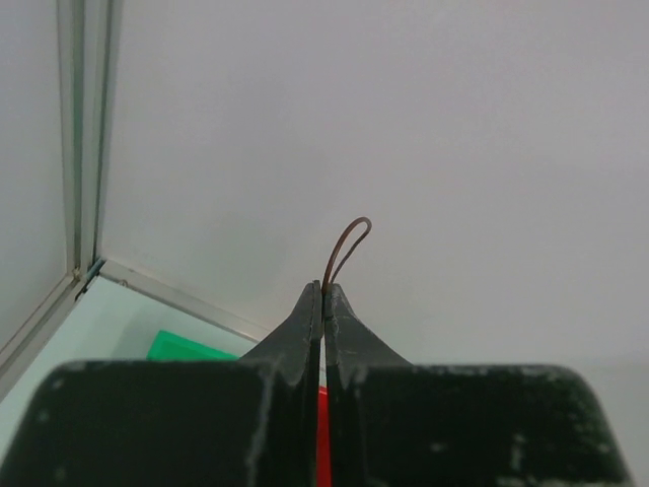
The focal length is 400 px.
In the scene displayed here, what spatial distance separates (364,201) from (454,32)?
16.6 cm

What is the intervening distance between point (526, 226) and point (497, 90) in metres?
0.140

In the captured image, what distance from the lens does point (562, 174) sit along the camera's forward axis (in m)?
0.328

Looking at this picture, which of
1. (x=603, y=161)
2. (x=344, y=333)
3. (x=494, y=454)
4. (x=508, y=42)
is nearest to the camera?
(x=494, y=454)

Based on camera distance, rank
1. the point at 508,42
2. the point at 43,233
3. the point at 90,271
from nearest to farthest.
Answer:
the point at 508,42
the point at 43,233
the point at 90,271

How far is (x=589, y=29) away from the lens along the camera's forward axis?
255 mm

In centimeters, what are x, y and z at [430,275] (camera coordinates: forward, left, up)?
(44.6, -11.5, -3.2)

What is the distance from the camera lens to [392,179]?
0.365 metres

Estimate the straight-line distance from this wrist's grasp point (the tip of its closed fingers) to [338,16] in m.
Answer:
0.222

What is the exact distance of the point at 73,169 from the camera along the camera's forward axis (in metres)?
0.400

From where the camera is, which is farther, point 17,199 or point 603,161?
point 17,199

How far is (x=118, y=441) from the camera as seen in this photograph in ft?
0.101

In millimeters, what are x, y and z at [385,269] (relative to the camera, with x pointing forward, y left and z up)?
(454, -66, -26)

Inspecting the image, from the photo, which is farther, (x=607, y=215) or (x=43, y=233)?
(x=43, y=233)

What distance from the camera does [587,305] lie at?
16.95 inches

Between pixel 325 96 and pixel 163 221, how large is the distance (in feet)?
0.859

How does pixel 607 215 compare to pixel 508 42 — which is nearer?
pixel 508 42

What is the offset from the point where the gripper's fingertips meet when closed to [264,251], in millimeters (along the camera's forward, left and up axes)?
(323, 74, 13)

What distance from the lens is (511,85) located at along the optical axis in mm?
288

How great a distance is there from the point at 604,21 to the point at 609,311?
310 mm

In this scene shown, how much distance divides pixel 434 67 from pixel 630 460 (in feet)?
2.475

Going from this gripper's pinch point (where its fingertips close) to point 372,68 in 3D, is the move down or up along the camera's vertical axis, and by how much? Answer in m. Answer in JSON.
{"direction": "up", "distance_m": 0.153}

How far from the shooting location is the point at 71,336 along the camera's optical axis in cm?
46.6

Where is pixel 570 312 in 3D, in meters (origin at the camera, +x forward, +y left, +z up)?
(0.444, -0.274, -0.075)

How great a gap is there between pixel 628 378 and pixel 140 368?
644mm

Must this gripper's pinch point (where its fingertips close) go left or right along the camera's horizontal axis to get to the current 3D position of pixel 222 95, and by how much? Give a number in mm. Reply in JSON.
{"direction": "left", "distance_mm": 89}

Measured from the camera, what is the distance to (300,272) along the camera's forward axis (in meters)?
0.488
